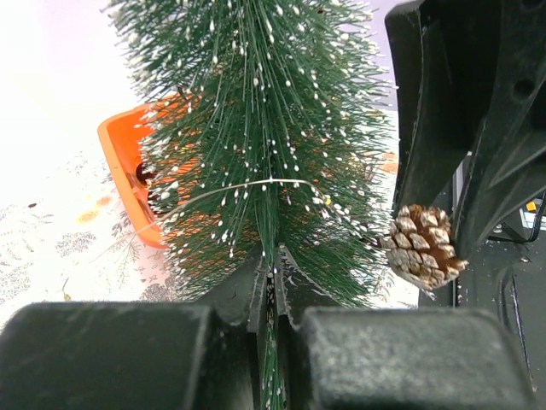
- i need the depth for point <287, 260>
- roughly 12.3 centimeters
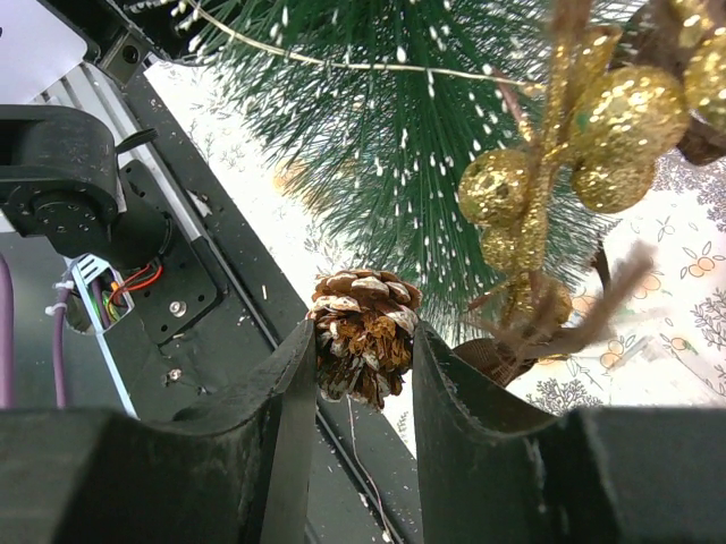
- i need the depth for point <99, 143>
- roughly 31.1 centimeters
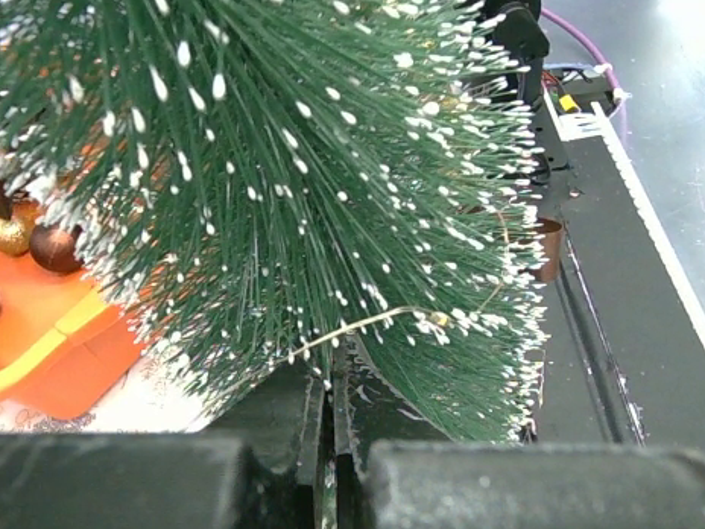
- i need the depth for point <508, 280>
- roughly 12.1 centimeters
